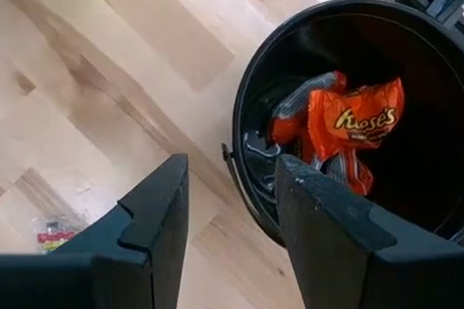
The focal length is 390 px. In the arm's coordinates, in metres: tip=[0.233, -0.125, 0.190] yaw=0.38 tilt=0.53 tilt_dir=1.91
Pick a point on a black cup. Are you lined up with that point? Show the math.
Black cup: at (236, 137)
Spot straight below the gripper: (210, 176)
Offset right in the picture: about 0.007 m
Offset up in the picture: about 0.020 m
Picture right, in the arm's axes = (cos(yaw), sin(yaw)) = (cos(0.38), sin(0.38)) = (0.929, 0.371)
Picture up, in the arm's axes = (-sin(yaw), cos(yaw)) = (-0.371, 0.929)
Move = offset right * picture right + offset up * picture up = 0.007 * (0.929, 0.371) + 0.020 * (-0.371, 0.929) = (-0.001, 0.021) m
Target = tip + move = (0.233, -0.125) + (-0.001, 0.021) = (0.232, -0.104) m
Length of the move = sqrt((-0.001)^2 + 0.021^2) = 0.021 m
Lined up (within 0.02 m)? 0.021 >= 0.02, so no
